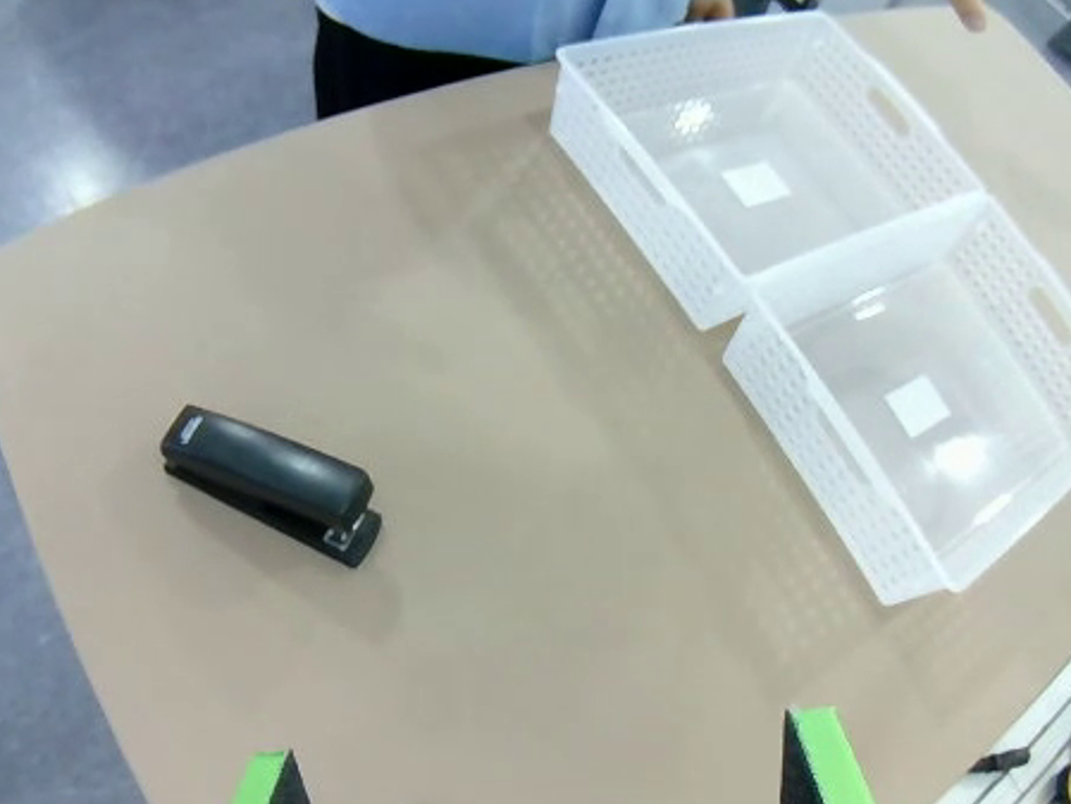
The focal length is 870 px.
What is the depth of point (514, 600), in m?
0.464
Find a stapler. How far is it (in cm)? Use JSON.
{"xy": [270, 485], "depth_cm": 40.6}
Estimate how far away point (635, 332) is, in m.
0.541
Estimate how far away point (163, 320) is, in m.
0.488
